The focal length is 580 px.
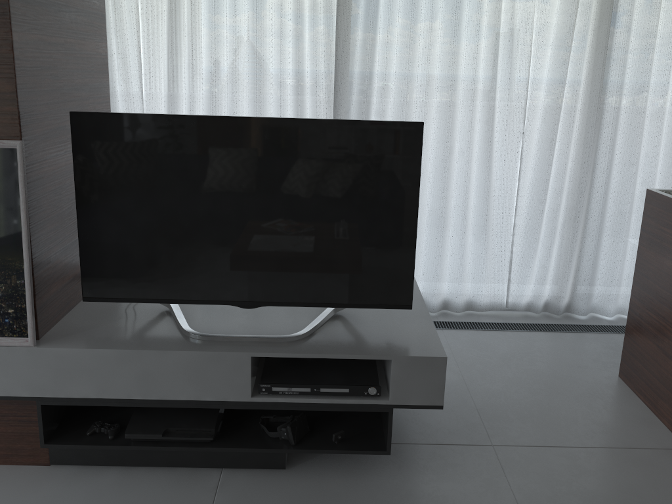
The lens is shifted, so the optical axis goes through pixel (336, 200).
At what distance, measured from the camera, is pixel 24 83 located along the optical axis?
189cm

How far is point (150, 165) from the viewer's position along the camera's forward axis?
205cm

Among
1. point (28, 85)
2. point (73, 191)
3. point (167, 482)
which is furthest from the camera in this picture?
point (73, 191)

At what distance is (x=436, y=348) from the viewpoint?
206cm

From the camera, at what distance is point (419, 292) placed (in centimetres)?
258

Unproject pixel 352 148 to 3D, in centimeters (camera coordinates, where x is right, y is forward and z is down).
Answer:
(6, 204, -18)

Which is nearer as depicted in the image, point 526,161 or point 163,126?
point 163,126

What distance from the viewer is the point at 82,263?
6.97 ft

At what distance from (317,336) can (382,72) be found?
5.65ft

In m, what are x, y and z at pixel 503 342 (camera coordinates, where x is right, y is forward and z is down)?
(0.94, 3.24, 0.80)

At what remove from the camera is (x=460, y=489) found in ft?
6.83

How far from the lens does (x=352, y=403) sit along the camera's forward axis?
2.03 m

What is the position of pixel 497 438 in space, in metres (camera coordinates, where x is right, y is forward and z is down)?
(0.67, 2.38, 0.98)

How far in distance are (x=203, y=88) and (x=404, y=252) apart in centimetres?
181

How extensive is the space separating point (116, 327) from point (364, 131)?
1162mm

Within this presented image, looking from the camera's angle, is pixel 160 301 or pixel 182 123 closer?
pixel 182 123

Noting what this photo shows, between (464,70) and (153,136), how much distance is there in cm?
196

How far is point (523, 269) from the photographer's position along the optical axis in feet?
11.7

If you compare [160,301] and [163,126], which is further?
[160,301]

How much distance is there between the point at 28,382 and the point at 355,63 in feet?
7.40

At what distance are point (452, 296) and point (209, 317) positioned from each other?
5.96ft

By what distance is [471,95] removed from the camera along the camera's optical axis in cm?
331

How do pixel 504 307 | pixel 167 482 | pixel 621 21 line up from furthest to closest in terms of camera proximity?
pixel 504 307, pixel 621 21, pixel 167 482
